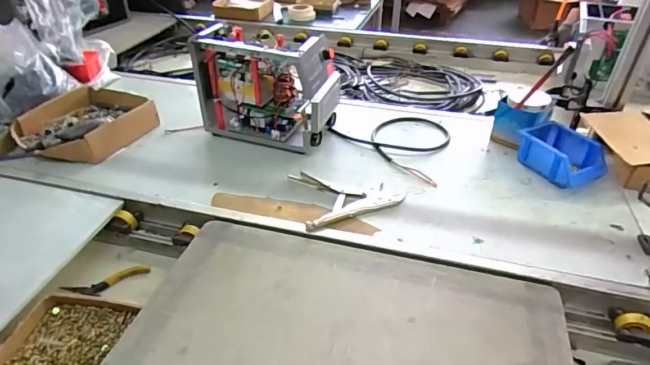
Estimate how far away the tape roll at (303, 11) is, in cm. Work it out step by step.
Opposite edges: (287, 13), (316, 13)
True span parallel to the image plane ≈ 12.2 cm
Span in the image = 316 - 287 = 29 px
Focal length ≈ 420 px
Distance from the camera = focal length * true span / span in the image = 420 * 12.2 / 29 = 176.7 cm
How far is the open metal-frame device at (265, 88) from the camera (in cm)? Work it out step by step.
Opposite edges: (196, 88), (340, 88)
True span parallel to the image plane ≈ 32.2 cm
Span in the image = 340 - 196 = 144 px
Distance from the camera = focal length * true span / span in the image = 420 * 32.2 / 144 = 93.9 cm
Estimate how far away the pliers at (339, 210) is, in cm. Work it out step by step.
Opposite edges: (305, 225), (406, 194)
True span parallel to the image plane ≈ 20.8 cm
Span in the image = sqrt((406 - 305)^2 + (225 - 194)^2) = 106 px
Distance from the camera = focal length * true span / span in the image = 420 * 20.8 / 106 = 82.4 cm
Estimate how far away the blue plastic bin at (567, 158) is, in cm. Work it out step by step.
Opposite edges: (519, 132), (606, 173)
True span parallel to the image plane ≈ 20.0 cm
Span in the image = sqrt((606 - 519)^2 + (173 - 132)^2) = 96 px
Distance from the camera = focal length * true span / span in the image = 420 * 20.0 / 96 = 87.5 cm
